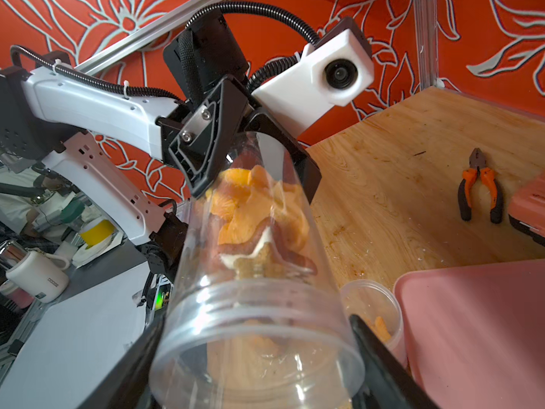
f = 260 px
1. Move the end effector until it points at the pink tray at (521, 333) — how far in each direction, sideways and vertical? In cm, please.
right 28.5 centimeters; down 17.5 centimeters
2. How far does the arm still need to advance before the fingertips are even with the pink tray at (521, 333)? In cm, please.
12.3 centimeters
